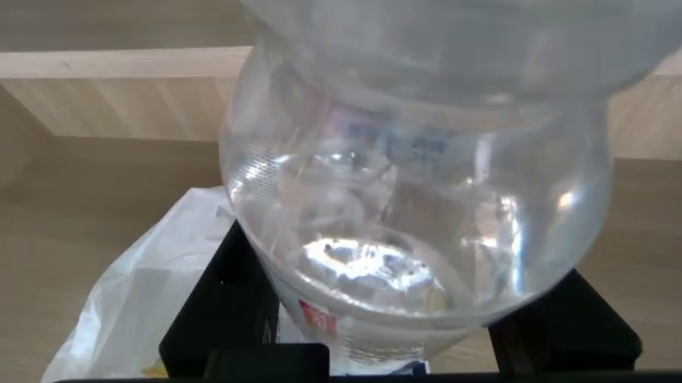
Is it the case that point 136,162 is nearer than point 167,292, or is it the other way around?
point 167,292

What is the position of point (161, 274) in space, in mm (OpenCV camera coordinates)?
(-196, 91, 383)

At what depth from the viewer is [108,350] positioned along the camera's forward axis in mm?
340

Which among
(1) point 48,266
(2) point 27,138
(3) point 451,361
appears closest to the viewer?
(3) point 451,361

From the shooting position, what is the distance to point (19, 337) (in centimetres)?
42.3

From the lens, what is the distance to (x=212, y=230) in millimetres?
396

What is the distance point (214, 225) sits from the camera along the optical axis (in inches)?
15.39

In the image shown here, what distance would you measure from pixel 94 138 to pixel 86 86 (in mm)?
126

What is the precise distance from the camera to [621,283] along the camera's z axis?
0.361 metres

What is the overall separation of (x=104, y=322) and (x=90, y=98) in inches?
16.34

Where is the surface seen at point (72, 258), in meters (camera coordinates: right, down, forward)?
(-0.376, 0.094, 0.486)

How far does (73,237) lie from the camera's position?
509 millimetres

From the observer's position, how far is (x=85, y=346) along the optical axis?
13.22 inches

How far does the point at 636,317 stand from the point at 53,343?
0.637m

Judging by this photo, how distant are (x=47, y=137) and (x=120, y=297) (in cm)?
49.5

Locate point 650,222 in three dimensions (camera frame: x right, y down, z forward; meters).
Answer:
(0.357, 0.036, 0.400)

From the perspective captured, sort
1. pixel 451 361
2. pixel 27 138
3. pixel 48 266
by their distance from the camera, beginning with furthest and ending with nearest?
pixel 27 138 → pixel 48 266 → pixel 451 361

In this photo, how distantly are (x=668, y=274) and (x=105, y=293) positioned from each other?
0.574 meters

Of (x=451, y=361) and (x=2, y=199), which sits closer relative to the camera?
(x=451, y=361)

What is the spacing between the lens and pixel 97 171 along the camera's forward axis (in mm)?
592

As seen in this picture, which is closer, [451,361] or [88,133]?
[451,361]

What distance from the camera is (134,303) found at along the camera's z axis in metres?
0.366

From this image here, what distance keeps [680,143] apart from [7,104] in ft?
3.306
